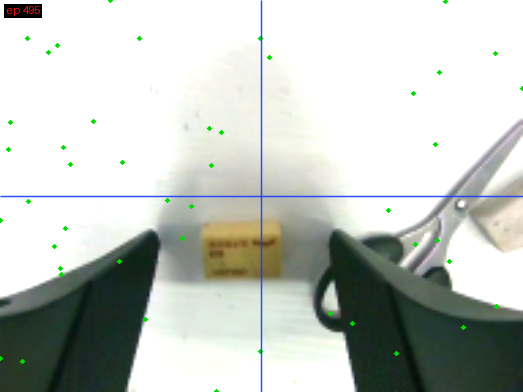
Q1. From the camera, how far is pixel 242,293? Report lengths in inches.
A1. 6.3

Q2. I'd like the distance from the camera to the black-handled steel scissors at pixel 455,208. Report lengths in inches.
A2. 5.6

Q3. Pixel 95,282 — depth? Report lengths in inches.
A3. 3.7

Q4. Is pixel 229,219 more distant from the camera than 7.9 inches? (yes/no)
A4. no

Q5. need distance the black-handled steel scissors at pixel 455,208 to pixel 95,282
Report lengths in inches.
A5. 5.3

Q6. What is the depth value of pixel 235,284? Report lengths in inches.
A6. 6.3

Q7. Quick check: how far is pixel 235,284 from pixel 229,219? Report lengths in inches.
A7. 1.3

